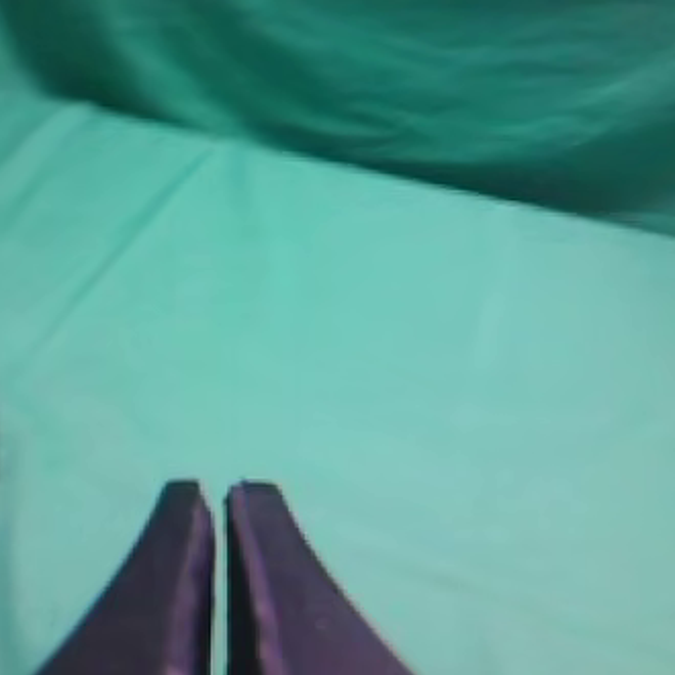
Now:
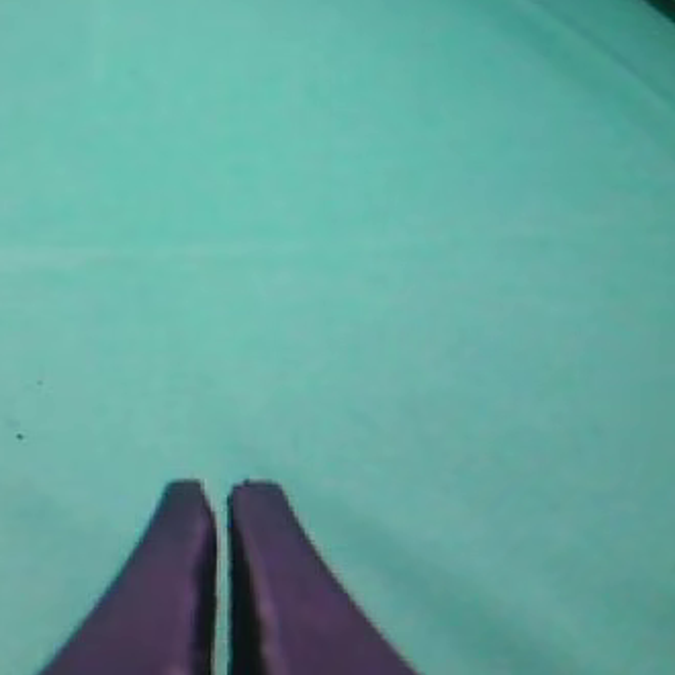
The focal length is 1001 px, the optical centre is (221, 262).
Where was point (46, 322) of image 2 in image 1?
[391, 613]
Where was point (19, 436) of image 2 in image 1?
out of view
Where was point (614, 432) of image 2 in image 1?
out of view
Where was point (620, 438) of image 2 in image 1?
out of view
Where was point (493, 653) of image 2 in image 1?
out of view
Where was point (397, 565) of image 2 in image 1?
out of view
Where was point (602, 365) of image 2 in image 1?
out of view
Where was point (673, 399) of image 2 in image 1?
out of view
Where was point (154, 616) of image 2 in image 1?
on the gripper
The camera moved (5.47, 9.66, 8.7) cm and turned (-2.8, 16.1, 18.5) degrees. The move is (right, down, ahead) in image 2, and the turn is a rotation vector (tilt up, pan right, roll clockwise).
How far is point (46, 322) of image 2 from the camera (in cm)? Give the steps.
In image 1: (391, 613)
Lens distortion: small
Without the rotation = (391, 613) rotated by (2.8, -16.1, -18.5) degrees = (203, 528)
Parallax in y = 528 − 322 = 206 px
Pixels from centre = 528 − 262 = 266 px
Depth = (focal length × move down − pixels from centre × move ahead) ÷ parallax = (1001 × 9.66 − 266 × 8.7) ÷ 206 = (9669.66 − 2314.2) ÷ 206 = 7355.46 ÷ 206 = 35.7 cm
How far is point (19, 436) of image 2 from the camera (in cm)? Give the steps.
In image 1: out of view, so can't triangulate
Depth ≈ 31.8 cm
